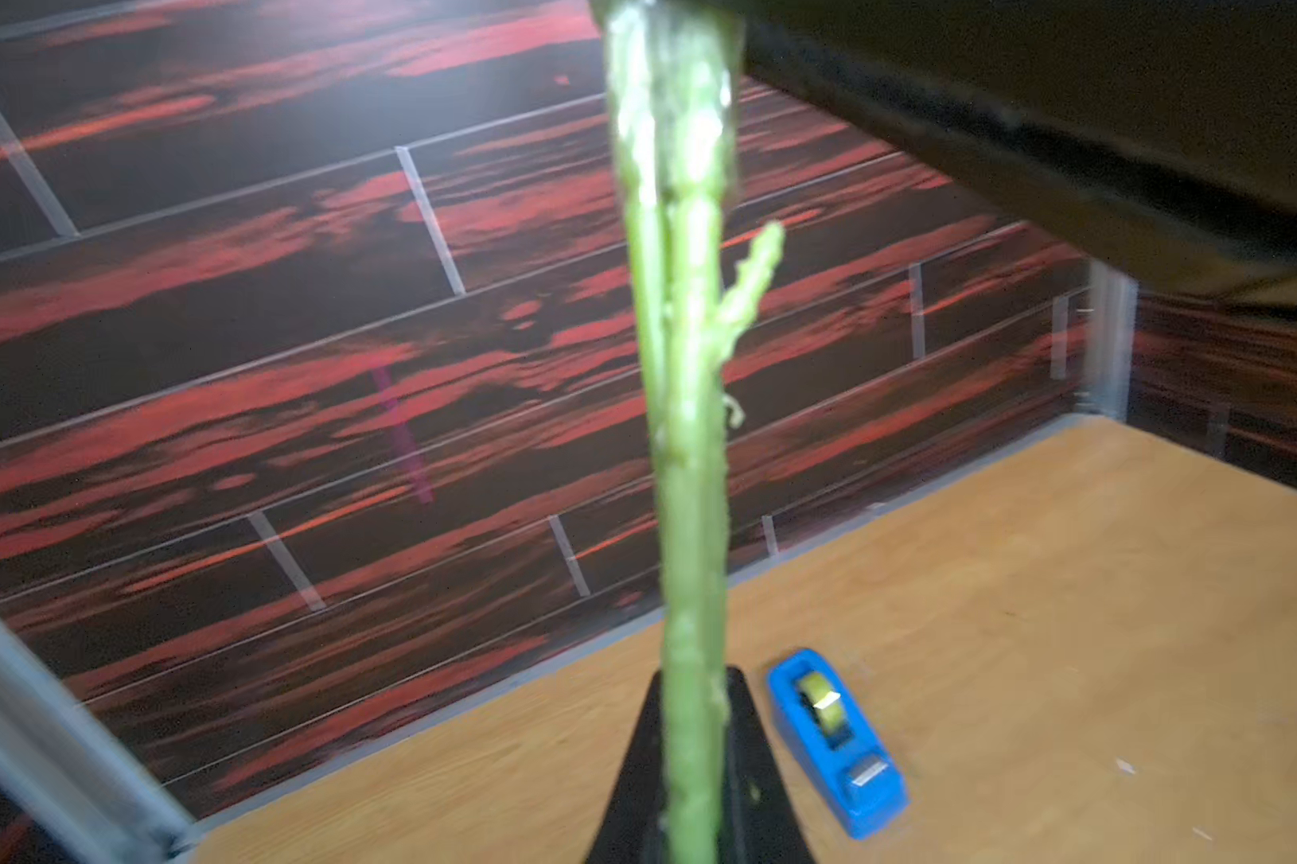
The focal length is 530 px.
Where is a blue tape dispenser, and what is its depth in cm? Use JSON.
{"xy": [854, 772], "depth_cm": 37.1}
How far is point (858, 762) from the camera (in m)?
0.377
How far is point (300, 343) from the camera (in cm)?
41.5
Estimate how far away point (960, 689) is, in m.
0.444
